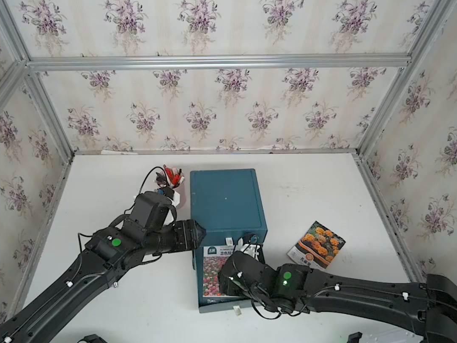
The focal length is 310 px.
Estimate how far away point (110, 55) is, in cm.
96.5
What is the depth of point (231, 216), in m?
0.774
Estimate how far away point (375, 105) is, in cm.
111.2
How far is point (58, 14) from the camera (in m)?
0.865
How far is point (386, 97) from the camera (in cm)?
108.0
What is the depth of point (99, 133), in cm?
119.7
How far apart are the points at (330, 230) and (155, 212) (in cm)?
67.1
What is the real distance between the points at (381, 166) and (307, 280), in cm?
82.7
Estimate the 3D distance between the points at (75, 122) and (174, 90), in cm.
39.8
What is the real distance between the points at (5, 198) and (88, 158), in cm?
38.6
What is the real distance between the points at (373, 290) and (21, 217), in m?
0.969
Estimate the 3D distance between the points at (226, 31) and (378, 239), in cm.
81.0
